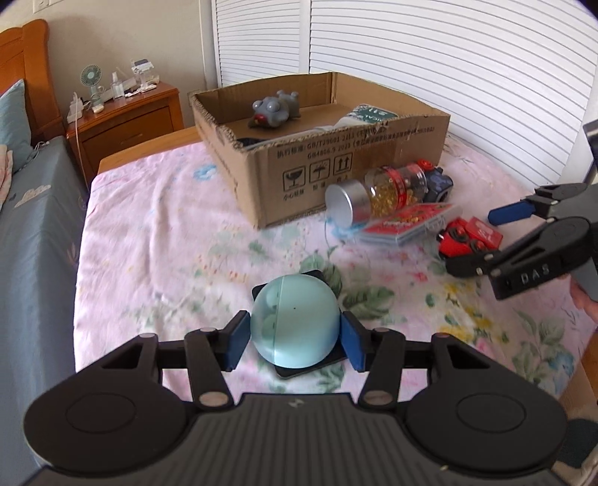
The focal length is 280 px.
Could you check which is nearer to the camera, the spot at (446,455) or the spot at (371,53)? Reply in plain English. In the depth comparison of the spot at (446,455) and the spot at (371,53), the closer one is the spot at (446,455).
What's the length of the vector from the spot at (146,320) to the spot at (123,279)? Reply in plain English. The spot at (146,320) and the spot at (123,279) are 2.0 inches apart.
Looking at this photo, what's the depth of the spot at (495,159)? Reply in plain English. The camera sees the spot at (495,159) at a depth of 17.6 inches.
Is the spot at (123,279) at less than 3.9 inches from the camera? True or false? false
